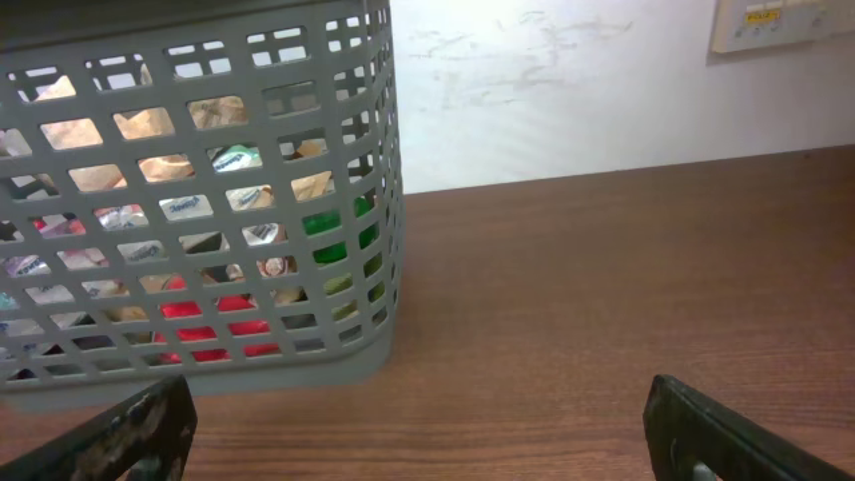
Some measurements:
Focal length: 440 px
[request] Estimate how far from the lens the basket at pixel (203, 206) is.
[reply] About 23 cm
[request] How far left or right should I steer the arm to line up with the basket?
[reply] Left by 12 cm
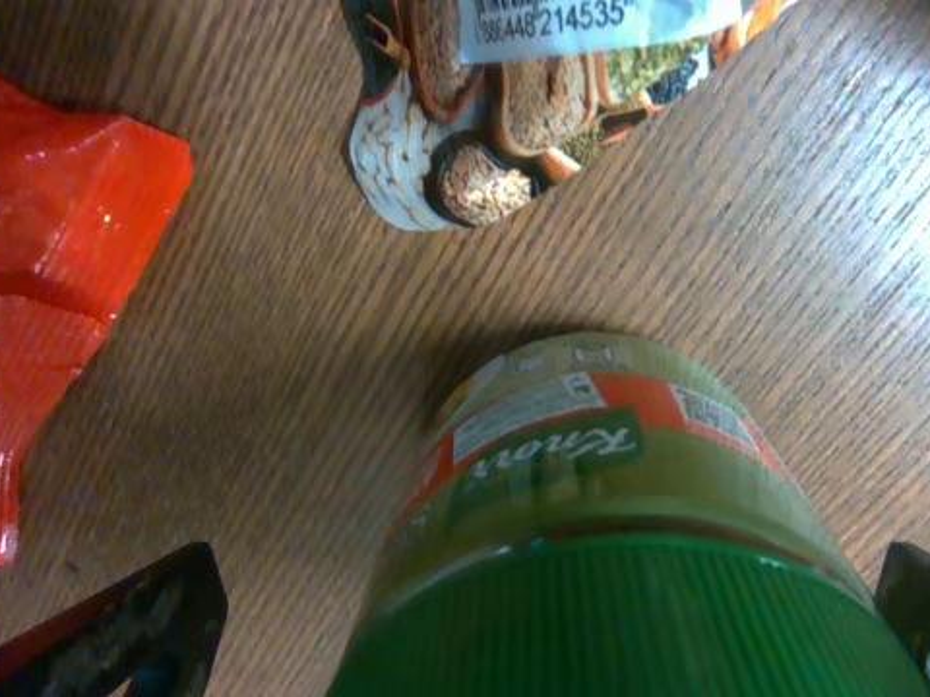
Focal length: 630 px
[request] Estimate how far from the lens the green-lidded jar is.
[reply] About 5 cm
